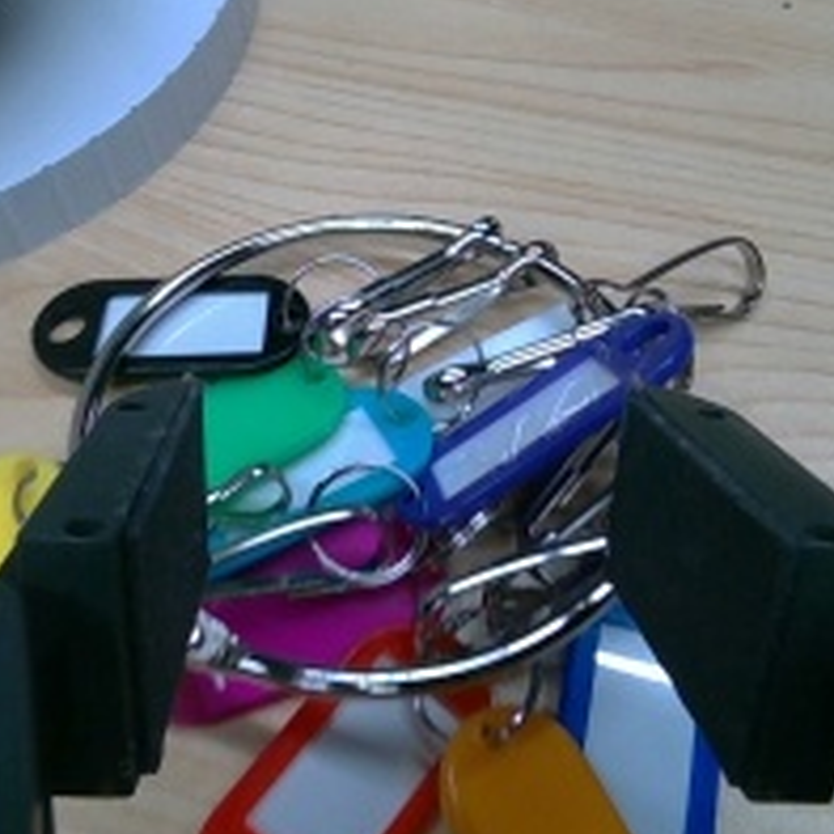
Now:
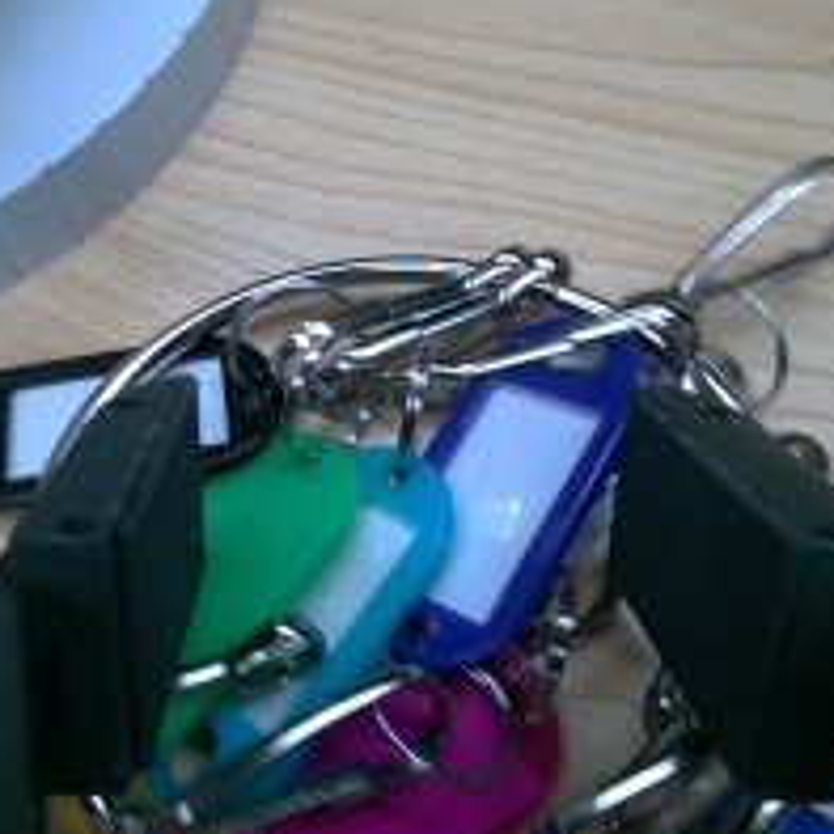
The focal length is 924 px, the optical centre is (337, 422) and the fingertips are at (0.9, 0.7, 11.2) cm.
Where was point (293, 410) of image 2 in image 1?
[311, 342]
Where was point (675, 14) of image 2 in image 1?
[577, 32]
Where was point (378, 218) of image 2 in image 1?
[346, 181]
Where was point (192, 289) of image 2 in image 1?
[206, 236]
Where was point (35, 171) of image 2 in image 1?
[84, 140]
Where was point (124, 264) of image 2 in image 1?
[151, 218]
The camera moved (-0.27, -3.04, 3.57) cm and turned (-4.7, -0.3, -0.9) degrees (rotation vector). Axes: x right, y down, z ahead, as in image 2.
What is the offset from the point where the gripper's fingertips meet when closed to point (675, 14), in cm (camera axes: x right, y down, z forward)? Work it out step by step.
In image 1: (577, 32)
Lens distortion: small
With the camera's turn undone = (577, 32) rotated by (4.7, 0.3, 0.9) degrees = (599, -57)
Parallax in x = 599 − 675 = -76 px
Pixels from centre = 599 − 337 = 262 px
Depth = (focal length × move right − pixels from centre × move ahead) ÷ parallax = (924 × (-0.27) − 262 × 3.57) ÷ (-76) = (-249.48 − 935.34) ÷ (-76) = -1184.82 ÷ (-76) = 15.6 cm
Right of the camera = (x − centre x) × depth ÷ focal length = (675 − 337) × 15.6 ÷ 924 = 5.7 cm
Down from the camera = (y − centre y) × depth ÷ focal length = (14 − 422) × 15.6 ÷ 924 = -6.9 cm
Offset = (right, down, depth) − fingertips = (5.7, -6.9, 15.6) − (0.9, 0.7, 11.2) = (4.8, -7.6, 4.4) cm
If I closed now, would that point be between the fingertips? no
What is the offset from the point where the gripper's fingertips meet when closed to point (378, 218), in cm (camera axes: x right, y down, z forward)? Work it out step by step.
In image 1: (346, 181)
Lens distortion: small
With the camera's turn undone = (346, 181) rotated by (4.7, 0.3, 0.9) degrees = (356, 98)
Parallax in y = 98 − 218 = -120 px
Pixels from centre = 98 − 422 = -324 px
Depth = (focal length × move down − pixels from centre × move ahead) ÷ parallax = (924 × (-3.04) − (-324) × 3.57) ÷ (-120) = (-2808.96 − (-1156.68)) ÷ (-120) = -1652.28 ÷ (-120) = 13.8 cm
Right of the camera = (x − centre x) × depth ÷ focal length = (378 − 337) × 13.8 ÷ 924 = 0.6 cm
Down from the camera = (y − centre y) × depth ÷ focal length = (218 − 422) × 13.8 ÷ 924 = -3.0 cm
Offset = (right, down, depth) − fingertips = (0.6, -3.0, 13.8) − (0.9, 0.7, 11.2) = (-0.3, -3.7, 2.6) cm
If I closed now, would that point be between the fingertips? no
